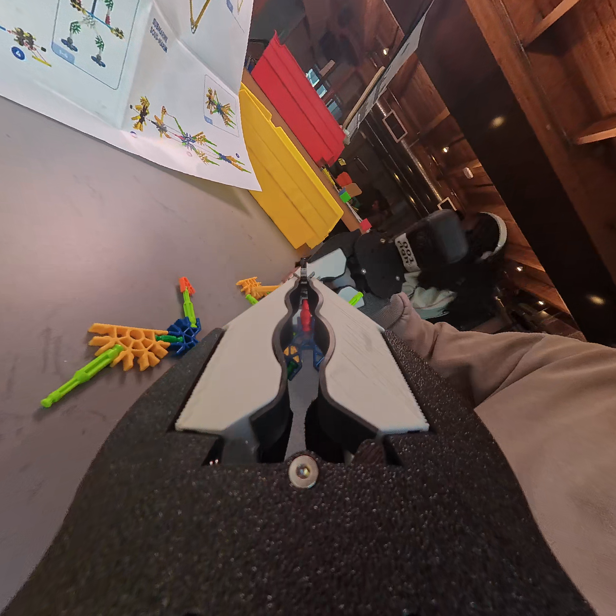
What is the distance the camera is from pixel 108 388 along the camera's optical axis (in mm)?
122

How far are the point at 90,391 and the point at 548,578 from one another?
0.16m

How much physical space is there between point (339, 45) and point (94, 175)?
622.0cm

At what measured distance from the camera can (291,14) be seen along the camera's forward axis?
408.8 cm

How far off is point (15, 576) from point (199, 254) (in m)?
0.21

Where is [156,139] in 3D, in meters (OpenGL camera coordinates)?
(-0.167, 0.186, -0.285)

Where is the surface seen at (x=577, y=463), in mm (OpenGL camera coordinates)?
(255, -147, -245)

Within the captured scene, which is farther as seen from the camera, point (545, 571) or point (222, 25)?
point (222, 25)

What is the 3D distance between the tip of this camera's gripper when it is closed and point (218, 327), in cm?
9.3

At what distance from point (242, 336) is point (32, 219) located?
0.14m

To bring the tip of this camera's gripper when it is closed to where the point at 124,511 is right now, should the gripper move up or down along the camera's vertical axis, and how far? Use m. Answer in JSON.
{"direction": "down", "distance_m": 0.053}

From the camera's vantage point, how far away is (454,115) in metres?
3.56

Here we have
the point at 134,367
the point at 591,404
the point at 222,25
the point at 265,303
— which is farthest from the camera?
the point at 222,25

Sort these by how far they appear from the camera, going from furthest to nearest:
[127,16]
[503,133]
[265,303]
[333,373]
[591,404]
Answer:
[503,133], [591,404], [127,16], [265,303], [333,373]

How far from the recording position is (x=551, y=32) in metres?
2.68

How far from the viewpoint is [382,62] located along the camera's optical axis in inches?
175.85

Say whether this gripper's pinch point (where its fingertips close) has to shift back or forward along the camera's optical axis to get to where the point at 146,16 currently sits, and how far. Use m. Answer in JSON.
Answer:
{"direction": "forward", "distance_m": 0.073}

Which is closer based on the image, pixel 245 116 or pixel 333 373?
pixel 333 373

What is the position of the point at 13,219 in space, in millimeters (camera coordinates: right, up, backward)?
(-150, 45, -132)

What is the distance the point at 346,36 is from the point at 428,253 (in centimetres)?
624.3

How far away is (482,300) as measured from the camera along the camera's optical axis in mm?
979

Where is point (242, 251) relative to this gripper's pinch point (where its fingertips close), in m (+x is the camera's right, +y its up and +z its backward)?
(-0.081, 0.055, -0.164)

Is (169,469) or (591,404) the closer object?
(169,469)

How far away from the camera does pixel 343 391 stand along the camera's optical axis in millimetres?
74

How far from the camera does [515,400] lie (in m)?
0.33

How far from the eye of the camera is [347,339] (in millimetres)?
92

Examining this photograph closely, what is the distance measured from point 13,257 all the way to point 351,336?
0.16 metres
